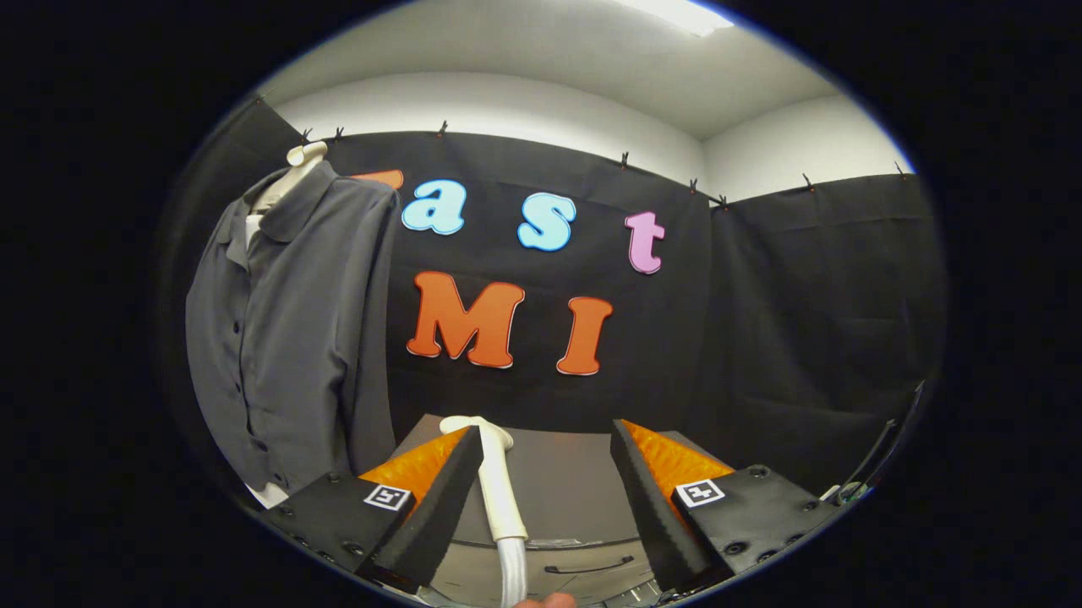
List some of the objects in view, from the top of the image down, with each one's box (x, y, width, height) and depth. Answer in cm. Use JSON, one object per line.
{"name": "black curtain", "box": [328, 133, 382, 307], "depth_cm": 112.3}
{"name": "light blue letter", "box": [402, 180, 65, 56], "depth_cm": 91.6}
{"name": "light blue letter", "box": [517, 193, 59, 59], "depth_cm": 99.9}
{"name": "pink letter", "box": [625, 212, 39, 62], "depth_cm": 110.5}
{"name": "orange letter", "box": [407, 271, 118, 97], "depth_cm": 96.2}
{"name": "orange letter", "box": [557, 297, 57, 79], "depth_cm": 105.6}

